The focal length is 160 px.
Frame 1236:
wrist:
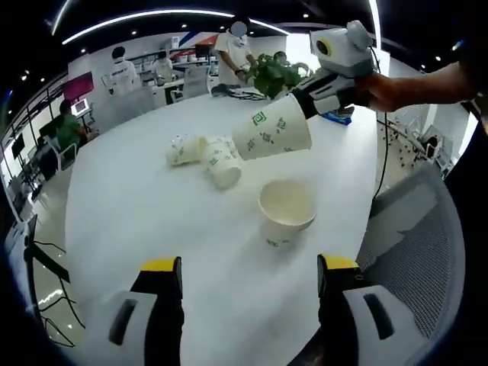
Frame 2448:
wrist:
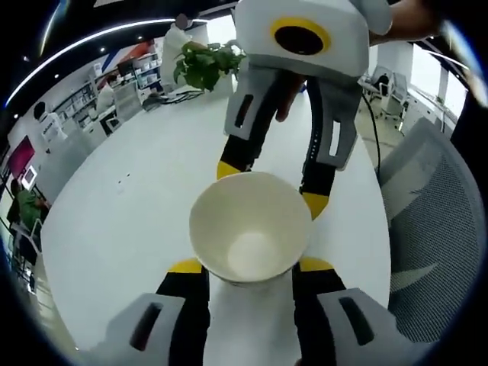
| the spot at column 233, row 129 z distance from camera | 0.121 m |
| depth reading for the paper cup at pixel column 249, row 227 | 0.125 m |
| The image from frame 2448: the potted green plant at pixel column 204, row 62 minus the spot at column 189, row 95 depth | -0.322 m |
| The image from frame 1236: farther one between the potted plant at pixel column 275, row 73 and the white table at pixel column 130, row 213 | The potted plant |
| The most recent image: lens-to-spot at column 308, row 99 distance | 0.572 m |
